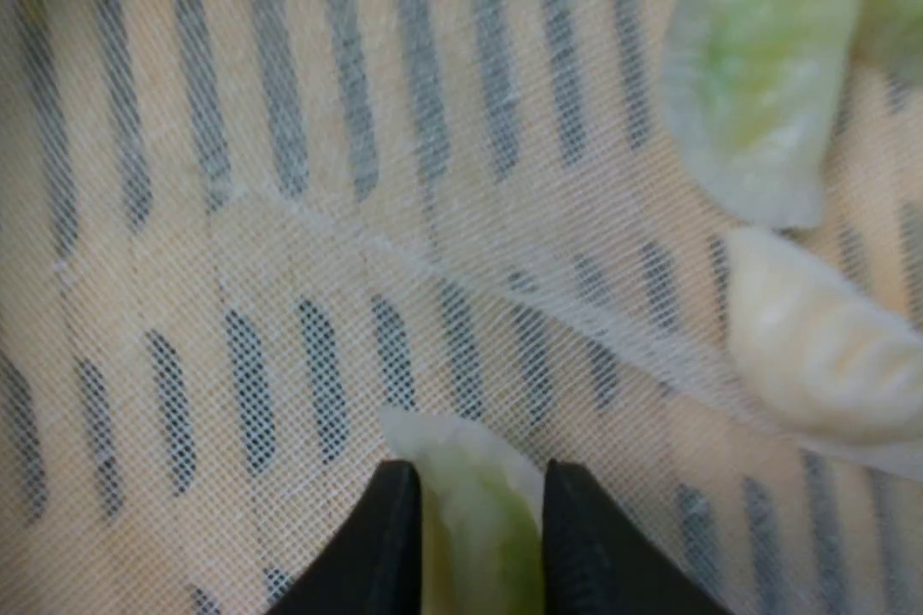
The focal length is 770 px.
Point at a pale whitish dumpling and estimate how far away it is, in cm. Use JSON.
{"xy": [755, 61], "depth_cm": 13.5}
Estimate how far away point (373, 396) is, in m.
0.147
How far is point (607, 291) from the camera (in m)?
0.152
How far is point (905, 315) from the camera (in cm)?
15.8
